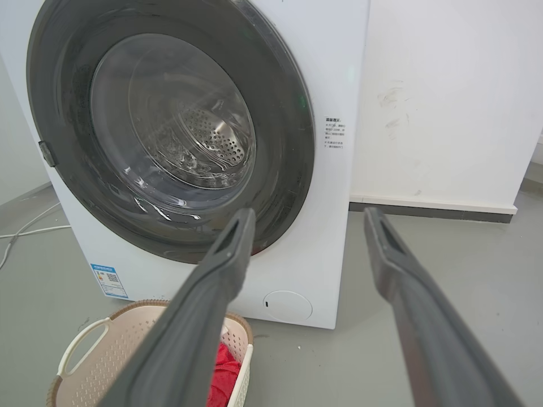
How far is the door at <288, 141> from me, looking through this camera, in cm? 40.6 cm
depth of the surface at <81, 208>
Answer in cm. 64.4 cm
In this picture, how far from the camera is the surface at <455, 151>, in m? 0.944 m
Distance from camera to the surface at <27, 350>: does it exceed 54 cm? Yes
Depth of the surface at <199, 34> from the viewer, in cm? 38.3 cm
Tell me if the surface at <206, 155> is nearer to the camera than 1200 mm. Yes
